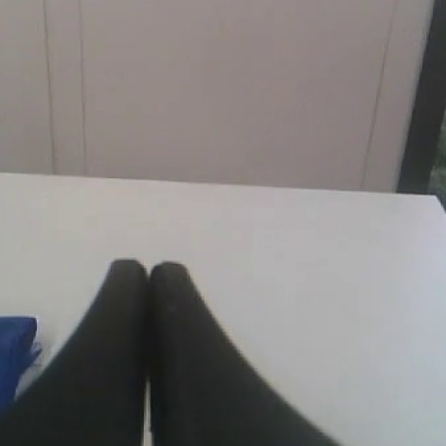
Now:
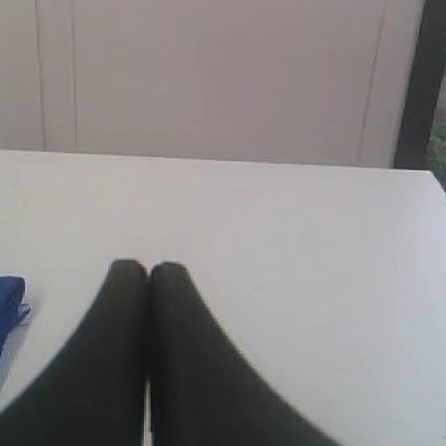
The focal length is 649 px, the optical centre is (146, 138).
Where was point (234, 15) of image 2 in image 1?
[238, 33]
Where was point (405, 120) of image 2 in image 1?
[410, 134]
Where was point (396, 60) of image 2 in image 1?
[400, 75]
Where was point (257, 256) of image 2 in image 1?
[263, 289]
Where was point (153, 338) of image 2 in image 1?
on the gripper
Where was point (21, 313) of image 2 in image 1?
[34, 353]
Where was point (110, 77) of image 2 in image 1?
[116, 94]
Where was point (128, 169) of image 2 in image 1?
[135, 194]
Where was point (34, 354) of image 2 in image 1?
hidden
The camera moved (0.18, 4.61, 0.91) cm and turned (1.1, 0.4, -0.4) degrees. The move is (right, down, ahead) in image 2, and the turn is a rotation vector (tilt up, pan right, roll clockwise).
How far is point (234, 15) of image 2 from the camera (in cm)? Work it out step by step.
In image 1: (238, 33)
Lens distortion: small
Without the rotation = (238, 33) rotated by (-1.1, -0.4, 0.4) degrees = (234, 46)
Shift in y = 46 - 15 = 31 px
Pixels from centre = 46 - 138 = -92 px
Depth = (focal length · move down - pixels from centre · move ahead) / shift = (649 · 4.61 - (-92) · 0.91) / 31 = (2991.89 - (-83.72)) / 31 = 3075.61 / 31 = 99.2 cm
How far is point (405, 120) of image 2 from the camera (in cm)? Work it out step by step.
In image 1: (410, 134)
Lens distortion: small
Without the rotation = (410, 134) rotated by (-1.1, -0.4, 0.4) degrees = (405, 148)
Shift in y = 148 - 120 = 28 px
Pixels from centre = 148 - 138 = 10 px
Depth = (focal length · move down - pixels from centre · move ahead) / shift = (649 · 4.61 - 10 · 0.91) / 28 = (2991.89 - 9.1) / 28 = 2982.79 / 28 = 106.5 cm
